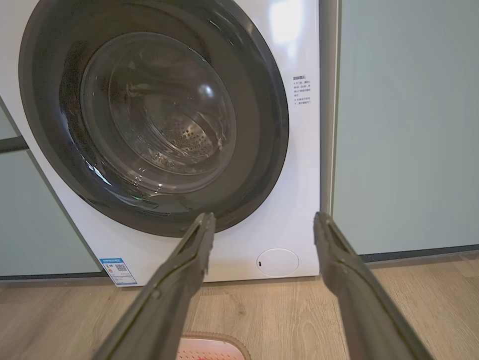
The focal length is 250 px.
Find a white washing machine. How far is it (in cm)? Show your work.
Position in the image: (159, 91)
Edges: (27, 143), (319, 143)
Apparent size = 319 - 27 = 292 px
True size ≈ 59.6 cm
Distance from the camera = focal length * true size / apparent size = 250 * 59.6 / 292 = 51.0 cm
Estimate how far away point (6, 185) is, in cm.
55.3
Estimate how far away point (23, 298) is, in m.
0.754
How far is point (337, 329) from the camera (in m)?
0.571
